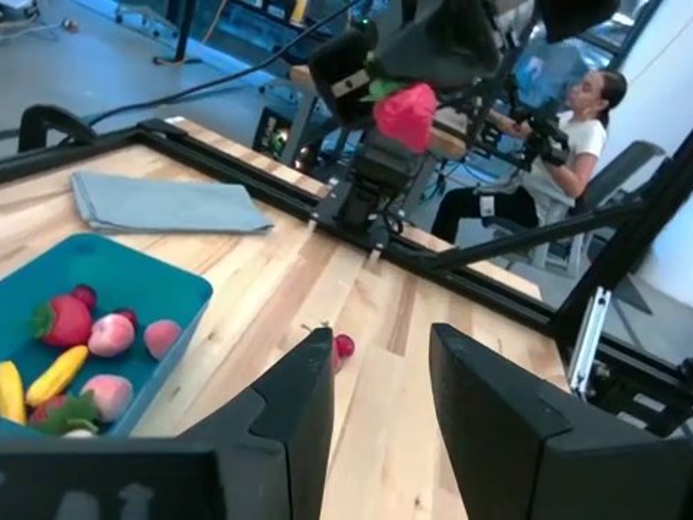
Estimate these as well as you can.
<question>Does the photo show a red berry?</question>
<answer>yep</answer>
